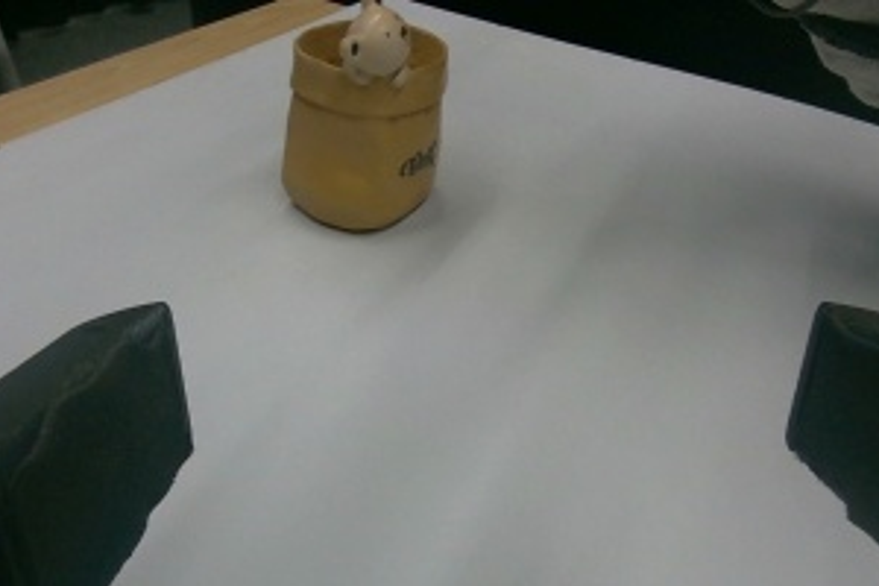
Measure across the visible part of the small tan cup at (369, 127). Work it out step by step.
Physical size ~ 7.3 cm
Edges: (287, 119), (439, 134)
Size in the image = sqrt((439 - 287)**2 + (134 - 119)**2) = 153 px
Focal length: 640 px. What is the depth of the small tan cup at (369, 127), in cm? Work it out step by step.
Depth = focal length * physical size / size in the image = 640 * 7.3 / 153 = 30.5 cm
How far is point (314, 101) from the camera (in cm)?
28.5
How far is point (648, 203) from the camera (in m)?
0.38
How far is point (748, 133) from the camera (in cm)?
46.6
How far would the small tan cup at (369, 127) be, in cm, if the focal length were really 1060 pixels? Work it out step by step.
Depth = focal length * physical size / size in the image = 1060 * 7.3 / 153 = 50.6 cm
